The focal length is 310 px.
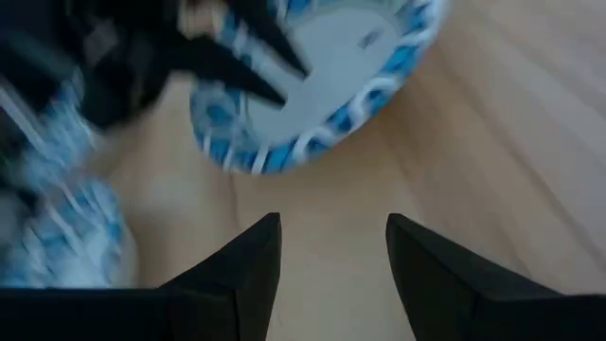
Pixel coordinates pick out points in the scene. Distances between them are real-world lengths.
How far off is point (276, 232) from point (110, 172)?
0.355 metres

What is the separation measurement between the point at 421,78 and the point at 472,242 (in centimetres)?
10.2

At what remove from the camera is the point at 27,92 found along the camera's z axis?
47.6 centimetres

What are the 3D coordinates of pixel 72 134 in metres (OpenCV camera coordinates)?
(-0.325, -0.052, 0.424)

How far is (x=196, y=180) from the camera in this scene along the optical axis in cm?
26.8

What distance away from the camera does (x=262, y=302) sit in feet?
0.258

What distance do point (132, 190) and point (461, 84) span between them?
0.315 meters

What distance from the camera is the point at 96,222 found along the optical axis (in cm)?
29.5

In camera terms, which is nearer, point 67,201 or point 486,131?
point 486,131

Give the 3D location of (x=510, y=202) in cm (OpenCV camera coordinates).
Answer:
(9.3, 1.4, 13.7)

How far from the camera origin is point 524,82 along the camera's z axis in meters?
0.154

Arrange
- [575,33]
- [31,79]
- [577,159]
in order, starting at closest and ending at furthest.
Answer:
1. [577,159]
2. [575,33]
3. [31,79]

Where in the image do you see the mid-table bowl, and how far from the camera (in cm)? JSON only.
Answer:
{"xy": [322, 57], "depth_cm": 24.0}

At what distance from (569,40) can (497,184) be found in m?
0.082

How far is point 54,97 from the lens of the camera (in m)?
0.498

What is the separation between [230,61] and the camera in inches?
7.30

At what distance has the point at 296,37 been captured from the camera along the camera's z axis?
0.264 meters

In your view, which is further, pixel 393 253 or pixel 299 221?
pixel 299 221
